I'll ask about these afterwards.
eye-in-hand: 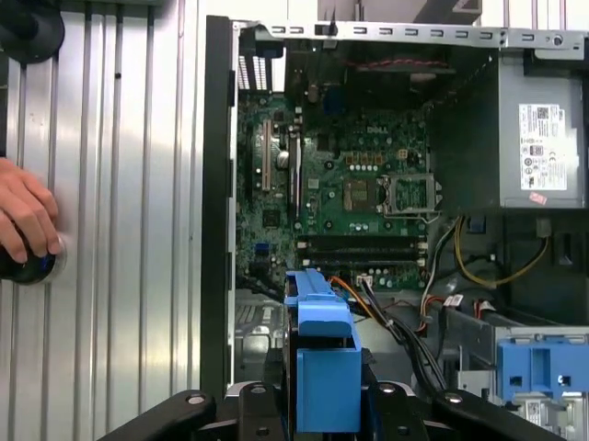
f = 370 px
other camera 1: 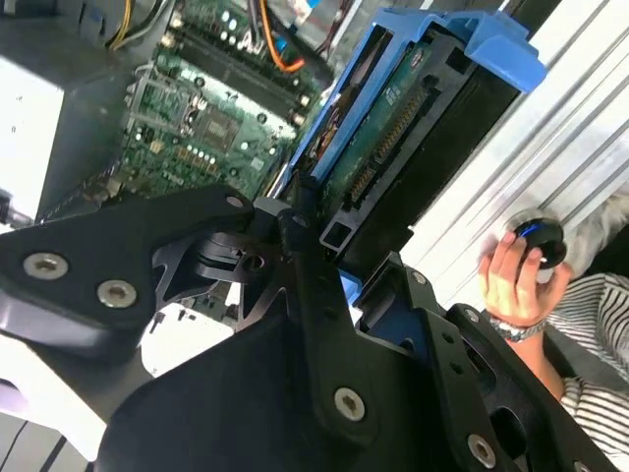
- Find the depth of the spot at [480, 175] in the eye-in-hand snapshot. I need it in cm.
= 35.2
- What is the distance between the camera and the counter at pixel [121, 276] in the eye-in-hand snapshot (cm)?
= 46.2
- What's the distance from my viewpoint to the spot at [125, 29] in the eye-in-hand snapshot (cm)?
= 47.4
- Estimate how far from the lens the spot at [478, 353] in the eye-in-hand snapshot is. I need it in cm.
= 33.9
